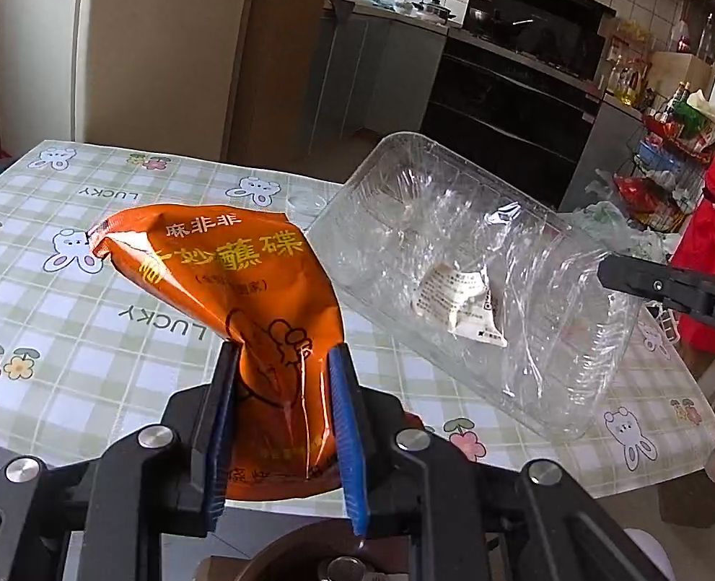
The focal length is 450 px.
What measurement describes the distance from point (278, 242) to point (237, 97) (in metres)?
1.15

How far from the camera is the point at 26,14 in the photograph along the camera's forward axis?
0.62 metres

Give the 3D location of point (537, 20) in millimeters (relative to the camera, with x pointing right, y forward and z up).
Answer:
(1167, 2166, 1553)

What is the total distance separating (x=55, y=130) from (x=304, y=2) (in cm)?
79.0

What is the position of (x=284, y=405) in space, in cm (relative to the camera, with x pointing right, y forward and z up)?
(-1.9, 12.0, -3.2)

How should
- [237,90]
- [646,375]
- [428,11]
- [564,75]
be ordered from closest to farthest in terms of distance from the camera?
[646,375] < [237,90] < [564,75] < [428,11]

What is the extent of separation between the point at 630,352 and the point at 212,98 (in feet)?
3.54

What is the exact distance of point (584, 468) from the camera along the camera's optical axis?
427 mm

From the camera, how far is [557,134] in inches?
83.65

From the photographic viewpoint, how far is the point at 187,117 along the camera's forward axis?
37.75 inches

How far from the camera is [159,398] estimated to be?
14.10 inches

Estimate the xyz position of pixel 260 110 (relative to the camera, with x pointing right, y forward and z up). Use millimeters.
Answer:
(-270, 1177, 516)

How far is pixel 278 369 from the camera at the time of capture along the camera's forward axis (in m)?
0.12

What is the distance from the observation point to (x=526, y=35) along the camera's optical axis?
2.23 meters

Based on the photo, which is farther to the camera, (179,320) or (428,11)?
(428,11)

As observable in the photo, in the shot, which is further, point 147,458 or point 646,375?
point 646,375

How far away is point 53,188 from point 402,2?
95.94 inches

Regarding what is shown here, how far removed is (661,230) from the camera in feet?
5.12

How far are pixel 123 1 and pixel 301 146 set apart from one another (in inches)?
47.74

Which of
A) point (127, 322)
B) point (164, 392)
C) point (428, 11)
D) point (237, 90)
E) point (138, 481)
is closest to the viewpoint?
point (138, 481)

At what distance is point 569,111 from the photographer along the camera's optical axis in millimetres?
2036

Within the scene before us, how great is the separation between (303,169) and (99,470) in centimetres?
191.4

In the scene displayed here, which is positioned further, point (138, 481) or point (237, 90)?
point (237, 90)
